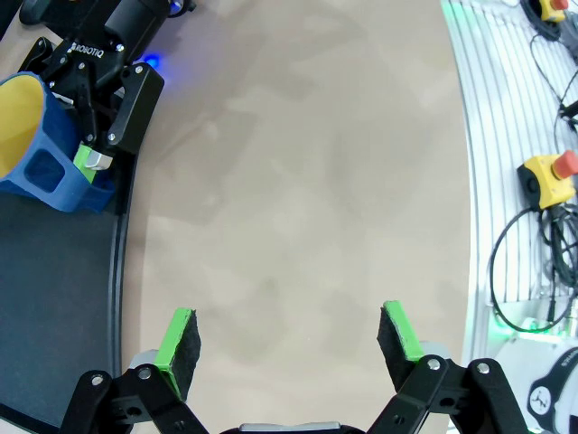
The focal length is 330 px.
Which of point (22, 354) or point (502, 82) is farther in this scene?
point (502, 82)

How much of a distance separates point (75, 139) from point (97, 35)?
75 millimetres

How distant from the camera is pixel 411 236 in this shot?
0.273 metres

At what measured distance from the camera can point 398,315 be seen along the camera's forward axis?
11.4cm

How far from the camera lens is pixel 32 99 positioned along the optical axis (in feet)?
0.553

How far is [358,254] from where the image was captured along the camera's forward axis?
26.8 centimetres

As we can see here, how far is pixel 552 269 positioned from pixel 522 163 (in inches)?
7.50

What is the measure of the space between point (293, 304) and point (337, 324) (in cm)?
4.0

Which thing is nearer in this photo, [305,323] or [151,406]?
[151,406]

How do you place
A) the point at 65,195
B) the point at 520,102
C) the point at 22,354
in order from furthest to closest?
the point at 520,102 > the point at 22,354 > the point at 65,195

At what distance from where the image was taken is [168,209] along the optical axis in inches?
10.30

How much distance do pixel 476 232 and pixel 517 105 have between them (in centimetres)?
27.5

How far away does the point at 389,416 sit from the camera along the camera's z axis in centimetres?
6.9

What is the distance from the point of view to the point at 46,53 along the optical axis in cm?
19.0

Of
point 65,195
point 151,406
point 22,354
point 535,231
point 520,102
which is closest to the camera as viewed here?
point 151,406

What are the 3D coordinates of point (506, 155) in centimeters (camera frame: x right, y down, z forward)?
(36.1, -11.2, 45.0)

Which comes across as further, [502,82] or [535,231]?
[502,82]

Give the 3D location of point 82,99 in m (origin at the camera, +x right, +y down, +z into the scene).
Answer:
(-0.140, -0.084, 0.181)

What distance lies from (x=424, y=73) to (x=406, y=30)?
0.061 meters

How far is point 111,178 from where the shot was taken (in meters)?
0.252

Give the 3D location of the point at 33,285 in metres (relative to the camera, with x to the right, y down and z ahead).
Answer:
(-0.240, 0.059, 0.239)

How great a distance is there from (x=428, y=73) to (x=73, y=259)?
0.392m

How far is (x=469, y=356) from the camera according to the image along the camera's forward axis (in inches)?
15.47
